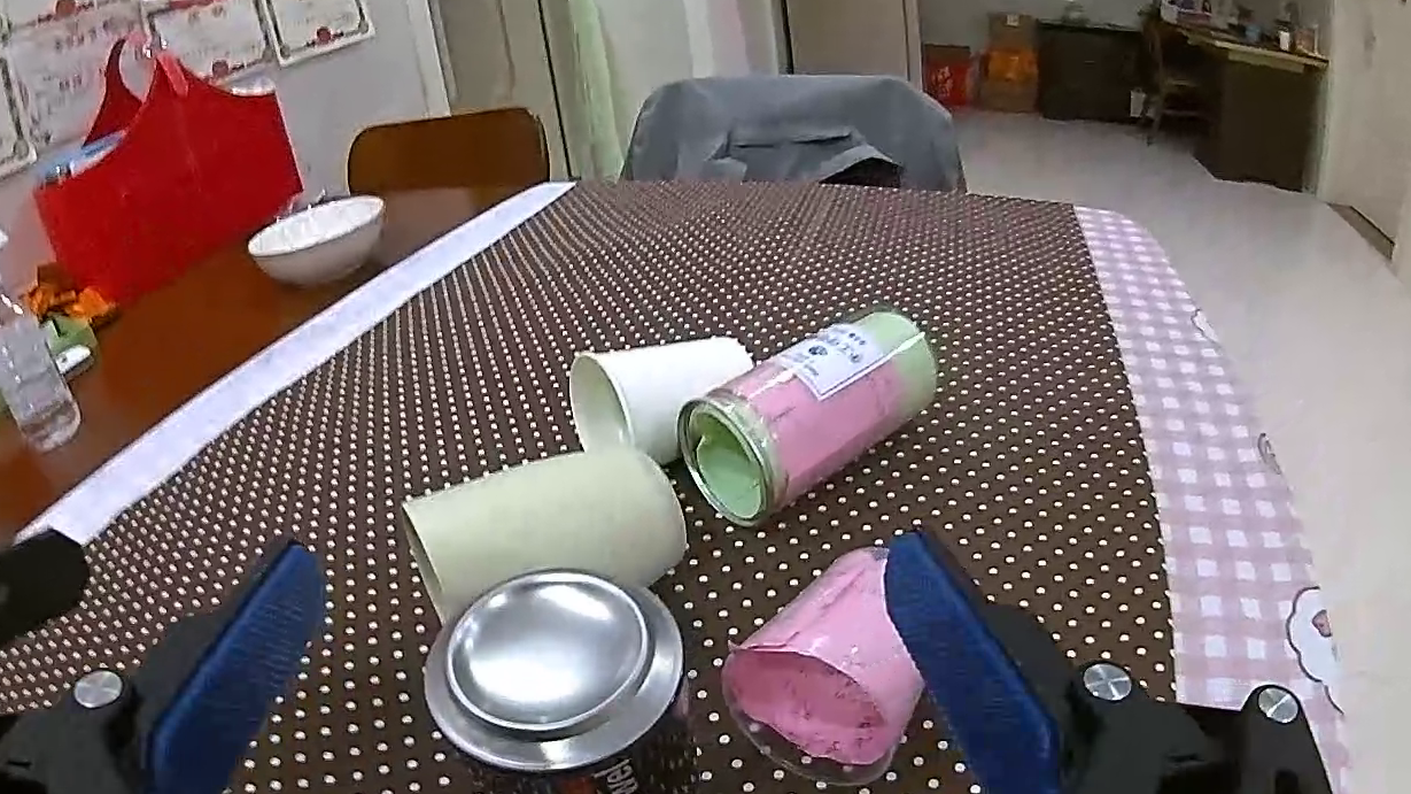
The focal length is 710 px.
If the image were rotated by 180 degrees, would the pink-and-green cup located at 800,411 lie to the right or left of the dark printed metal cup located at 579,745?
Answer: Left.
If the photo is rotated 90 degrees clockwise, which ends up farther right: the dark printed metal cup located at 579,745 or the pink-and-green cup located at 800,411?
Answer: The pink-and-green cup.
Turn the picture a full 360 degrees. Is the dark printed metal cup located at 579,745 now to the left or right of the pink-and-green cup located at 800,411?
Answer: Left.
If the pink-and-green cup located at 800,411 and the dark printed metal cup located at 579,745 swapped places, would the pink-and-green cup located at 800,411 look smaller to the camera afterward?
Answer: No.
